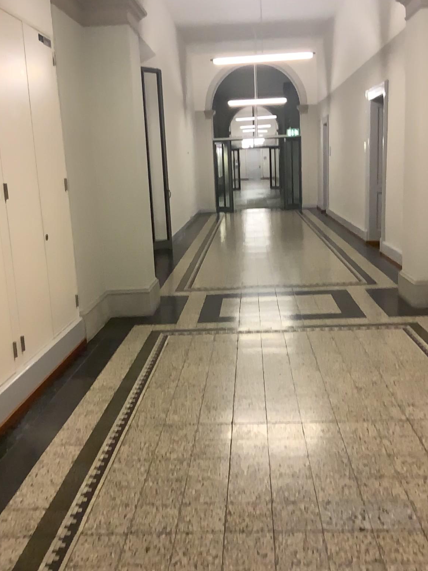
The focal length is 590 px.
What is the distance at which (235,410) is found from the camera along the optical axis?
368 cm

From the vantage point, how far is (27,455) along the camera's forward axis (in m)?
3.23

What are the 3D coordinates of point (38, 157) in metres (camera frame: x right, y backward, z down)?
(-1.26, -4.25, -0.92)

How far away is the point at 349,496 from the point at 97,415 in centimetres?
167

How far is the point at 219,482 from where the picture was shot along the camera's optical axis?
9.41 feet

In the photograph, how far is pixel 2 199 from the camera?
3597mm

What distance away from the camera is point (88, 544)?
2454mm

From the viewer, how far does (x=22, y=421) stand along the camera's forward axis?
366 cm

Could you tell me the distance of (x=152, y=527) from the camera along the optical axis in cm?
254

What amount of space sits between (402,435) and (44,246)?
9.11ft

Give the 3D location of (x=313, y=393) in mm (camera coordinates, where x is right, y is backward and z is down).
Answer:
(655, -3889, 711)

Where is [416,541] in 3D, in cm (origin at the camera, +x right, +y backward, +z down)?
(81, -238, 102)

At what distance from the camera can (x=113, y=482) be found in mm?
2912

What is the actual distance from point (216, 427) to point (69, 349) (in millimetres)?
1904

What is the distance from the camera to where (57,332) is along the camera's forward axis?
4.65 metres

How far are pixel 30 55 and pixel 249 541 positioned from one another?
11.3ft
